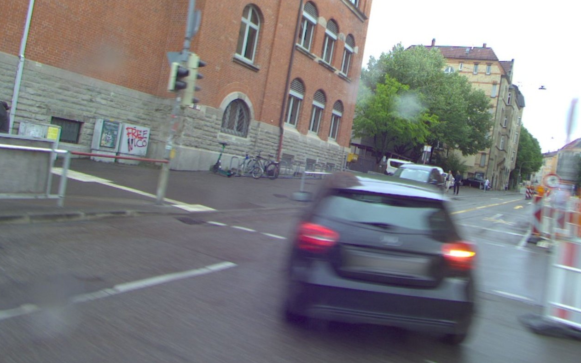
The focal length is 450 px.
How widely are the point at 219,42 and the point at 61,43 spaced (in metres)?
5.90

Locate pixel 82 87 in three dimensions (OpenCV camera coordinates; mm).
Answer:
(-7125, -3133, 16076)

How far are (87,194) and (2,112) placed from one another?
9.97 feet

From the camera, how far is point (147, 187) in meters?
12.6

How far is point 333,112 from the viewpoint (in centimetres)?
2846

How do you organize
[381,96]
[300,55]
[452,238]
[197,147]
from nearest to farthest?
[452,238] → [197,147] → [300,55] → [381,96]

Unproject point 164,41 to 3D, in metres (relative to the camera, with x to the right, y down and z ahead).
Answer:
(-5.11, -5.52, 18.66)

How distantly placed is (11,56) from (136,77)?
4.51 m

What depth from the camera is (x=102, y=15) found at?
1625 cm

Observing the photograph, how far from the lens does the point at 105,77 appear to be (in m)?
16.8

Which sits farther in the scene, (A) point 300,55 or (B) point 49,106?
(A) point 300,55

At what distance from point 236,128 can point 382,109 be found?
67.2 ft

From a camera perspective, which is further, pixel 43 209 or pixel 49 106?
pixel 49 106

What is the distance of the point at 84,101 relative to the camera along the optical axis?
1622cm

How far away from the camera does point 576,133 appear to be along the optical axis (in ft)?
15.7

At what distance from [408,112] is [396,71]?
8.32 metres

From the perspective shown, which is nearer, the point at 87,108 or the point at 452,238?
the point at 452,238

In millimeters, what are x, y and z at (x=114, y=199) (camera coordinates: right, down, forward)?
(-3820, 370, 10266)

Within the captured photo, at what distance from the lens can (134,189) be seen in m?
12.1

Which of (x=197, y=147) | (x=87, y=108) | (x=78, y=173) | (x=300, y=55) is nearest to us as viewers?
(x=78, y=173)

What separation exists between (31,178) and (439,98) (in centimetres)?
4217

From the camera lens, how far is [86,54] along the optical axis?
1604cm

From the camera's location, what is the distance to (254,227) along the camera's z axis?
9.30 m
